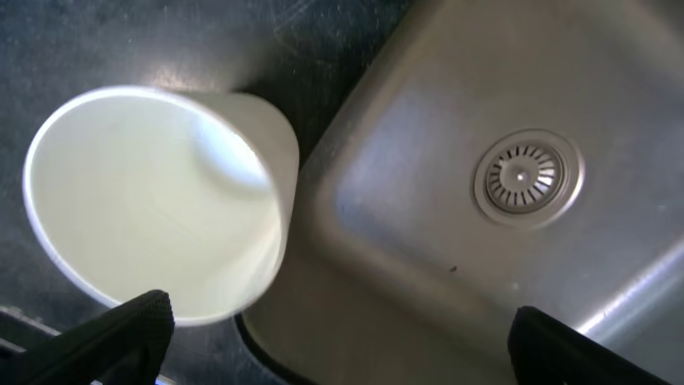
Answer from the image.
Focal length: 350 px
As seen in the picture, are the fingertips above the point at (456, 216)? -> no
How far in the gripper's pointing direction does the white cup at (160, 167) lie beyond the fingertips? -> 0.050 m
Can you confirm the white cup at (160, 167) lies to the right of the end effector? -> no
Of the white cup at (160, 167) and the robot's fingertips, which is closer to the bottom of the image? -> the robot's fingertips
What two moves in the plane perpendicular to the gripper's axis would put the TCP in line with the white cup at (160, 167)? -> 0.069 m left, 0.024 m up
